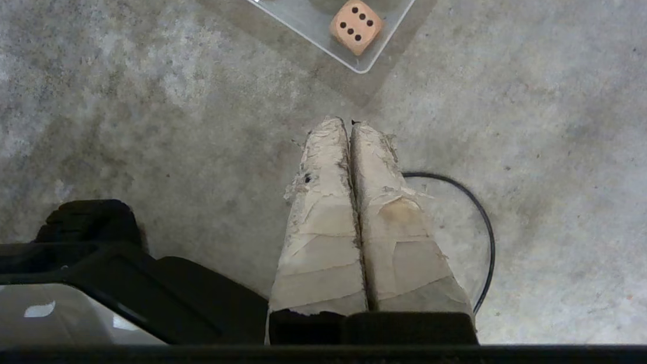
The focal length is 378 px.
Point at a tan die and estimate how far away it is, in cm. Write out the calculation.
Position in the image: (356, 27)
Opposite edges: (338, 11), (372, 41)
Size in pixels = √((372 - 338)² + (41 - 11)²) = 45 px
True size ≈ 5.1 cm
Distance from the camera = focal length · true size / size in pixels = 378 · 5.1 / 45 = 42.8 cm
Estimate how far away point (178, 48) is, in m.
0.495
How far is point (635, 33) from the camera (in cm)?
45.6
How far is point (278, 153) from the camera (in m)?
0.514
